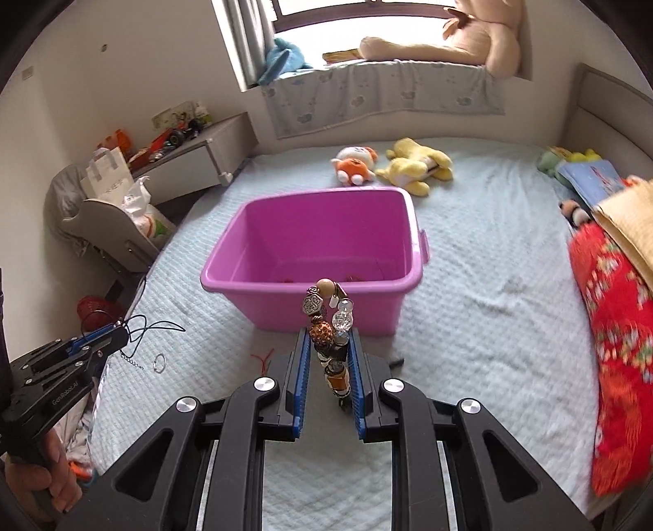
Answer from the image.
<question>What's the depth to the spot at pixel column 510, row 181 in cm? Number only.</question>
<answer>73.6</answer>
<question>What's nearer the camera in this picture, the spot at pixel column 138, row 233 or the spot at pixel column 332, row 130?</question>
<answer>spot at pixel column 138, row 233</answer>
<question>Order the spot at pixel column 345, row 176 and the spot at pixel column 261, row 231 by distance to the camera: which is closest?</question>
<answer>spot at pixel column 261, row 231</answer>
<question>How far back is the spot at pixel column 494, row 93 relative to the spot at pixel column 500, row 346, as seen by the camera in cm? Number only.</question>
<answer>40.6</answer>
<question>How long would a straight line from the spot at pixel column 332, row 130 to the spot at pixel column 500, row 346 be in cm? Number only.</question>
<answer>113.7</answer>
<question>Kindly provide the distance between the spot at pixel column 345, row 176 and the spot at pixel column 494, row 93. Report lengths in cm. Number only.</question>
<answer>91.6</answer>
